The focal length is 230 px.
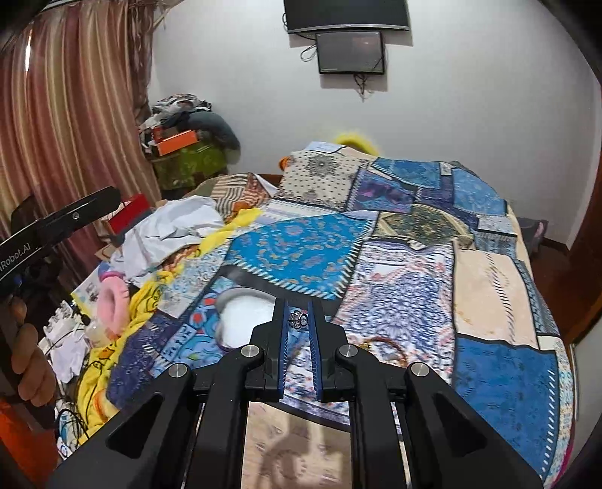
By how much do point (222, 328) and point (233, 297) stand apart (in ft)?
0.190

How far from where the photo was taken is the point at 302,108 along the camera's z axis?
4.428ft

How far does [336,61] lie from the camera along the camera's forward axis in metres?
1.007

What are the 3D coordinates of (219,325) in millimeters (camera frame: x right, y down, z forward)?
(-94, 97, 273)

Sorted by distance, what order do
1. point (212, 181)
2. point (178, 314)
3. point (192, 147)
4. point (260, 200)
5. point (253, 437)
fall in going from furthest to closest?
point (192, 147) → point (212, 181) → point (260, 200) → point (178, 314) → point (253, 437)

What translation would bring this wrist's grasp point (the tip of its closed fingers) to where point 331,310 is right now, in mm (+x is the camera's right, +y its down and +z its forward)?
(50, 47, 177)

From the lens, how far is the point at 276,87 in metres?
1.302

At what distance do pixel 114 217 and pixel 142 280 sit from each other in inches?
23.58

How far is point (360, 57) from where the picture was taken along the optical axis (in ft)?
3.097

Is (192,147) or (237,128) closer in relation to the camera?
(192,147)

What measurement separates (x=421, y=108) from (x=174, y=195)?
1.856 metres

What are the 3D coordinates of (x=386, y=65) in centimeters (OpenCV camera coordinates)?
(54.8, -108.1, 96.5)

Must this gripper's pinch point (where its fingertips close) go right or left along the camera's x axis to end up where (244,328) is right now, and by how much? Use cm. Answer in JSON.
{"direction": "left", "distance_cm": 6.2}

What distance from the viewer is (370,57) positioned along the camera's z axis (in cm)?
92.2

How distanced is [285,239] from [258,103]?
1444 millimetres

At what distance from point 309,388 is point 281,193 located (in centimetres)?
60.1

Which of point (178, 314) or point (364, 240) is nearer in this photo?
point (178, 314)

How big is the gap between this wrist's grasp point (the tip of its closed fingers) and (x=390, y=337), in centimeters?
15.1

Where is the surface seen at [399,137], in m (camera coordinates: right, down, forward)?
(0.665, -0.704, 1.234)

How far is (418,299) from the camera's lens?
247mm

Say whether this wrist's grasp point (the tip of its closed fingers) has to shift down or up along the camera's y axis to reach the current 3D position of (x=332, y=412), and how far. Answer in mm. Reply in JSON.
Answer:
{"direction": "down", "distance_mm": 103}

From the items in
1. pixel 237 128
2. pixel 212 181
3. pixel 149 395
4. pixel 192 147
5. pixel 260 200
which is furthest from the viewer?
pixel 237 128

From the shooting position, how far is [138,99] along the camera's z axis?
1378 mm

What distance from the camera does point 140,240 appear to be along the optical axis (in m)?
0.741

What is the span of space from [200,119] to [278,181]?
2.873ft

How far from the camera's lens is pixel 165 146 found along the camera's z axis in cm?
127.6

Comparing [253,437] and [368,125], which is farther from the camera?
[368,125]
